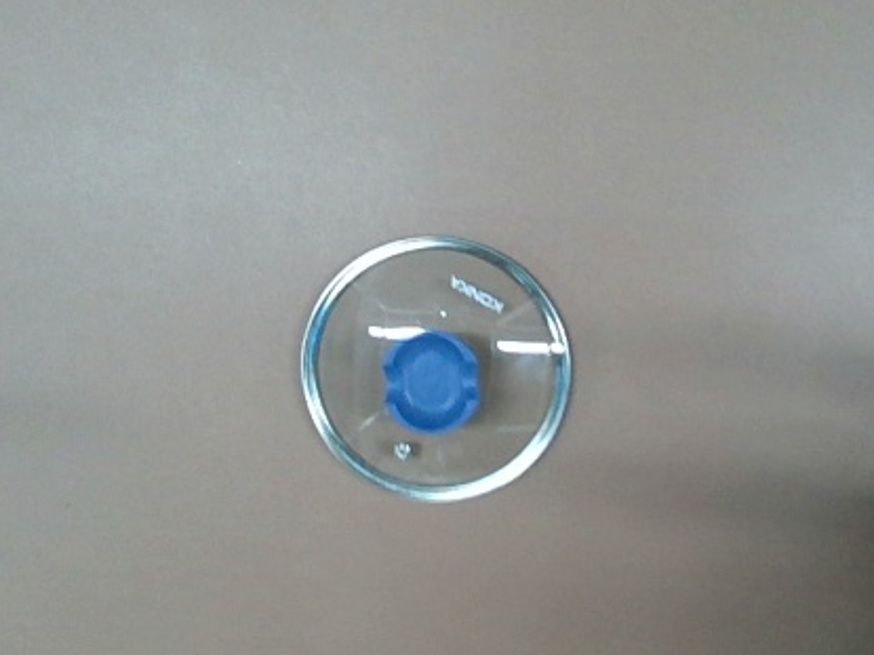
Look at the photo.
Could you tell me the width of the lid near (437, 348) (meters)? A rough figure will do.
about 0.17 meters

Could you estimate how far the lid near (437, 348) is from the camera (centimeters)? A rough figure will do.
about 48 centimeters

